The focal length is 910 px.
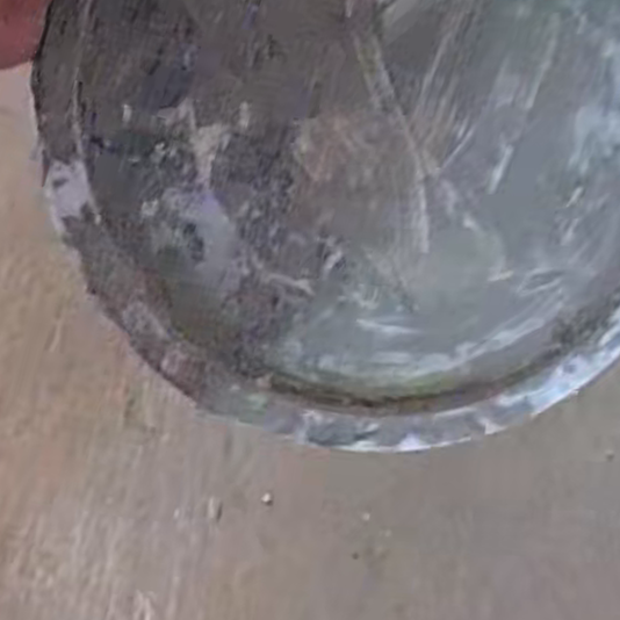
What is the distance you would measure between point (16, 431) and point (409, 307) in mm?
207

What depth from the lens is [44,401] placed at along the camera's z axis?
46.0 centimetres

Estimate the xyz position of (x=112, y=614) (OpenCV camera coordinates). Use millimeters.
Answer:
(-92, 142, 420)

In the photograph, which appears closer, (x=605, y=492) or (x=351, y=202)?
(x=351, y=202)

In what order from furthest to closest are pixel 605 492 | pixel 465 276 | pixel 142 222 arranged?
pixel 605 492 → pixel 465 276 → pixel 142 222

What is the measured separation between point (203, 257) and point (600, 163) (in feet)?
0.61

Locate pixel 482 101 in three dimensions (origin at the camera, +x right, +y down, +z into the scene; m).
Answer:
(0.076, -0.093, 0.418)

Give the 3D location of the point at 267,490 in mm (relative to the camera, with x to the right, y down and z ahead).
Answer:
(-21, 88, 449)

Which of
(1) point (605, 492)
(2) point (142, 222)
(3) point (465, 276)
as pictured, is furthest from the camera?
(1) point (605, 492)

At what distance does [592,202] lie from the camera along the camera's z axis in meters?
0.43

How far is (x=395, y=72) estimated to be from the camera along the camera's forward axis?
407 millimetres

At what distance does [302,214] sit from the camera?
40.5 centimetres

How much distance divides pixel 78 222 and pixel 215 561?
0.582 feet

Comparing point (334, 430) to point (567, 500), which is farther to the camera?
point (567, 500)

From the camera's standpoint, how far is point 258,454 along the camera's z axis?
0.45 metres

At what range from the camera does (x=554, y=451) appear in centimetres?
46.5

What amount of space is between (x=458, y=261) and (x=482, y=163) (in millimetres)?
45

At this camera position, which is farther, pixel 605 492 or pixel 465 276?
pixel 605 492

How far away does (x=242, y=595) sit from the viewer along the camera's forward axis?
1.410 ft

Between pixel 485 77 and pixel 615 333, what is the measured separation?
0.420 ft

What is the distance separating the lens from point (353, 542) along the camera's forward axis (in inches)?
17.53

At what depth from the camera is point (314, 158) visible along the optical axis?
40.5 centimetres

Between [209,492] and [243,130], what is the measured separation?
0.581 ft
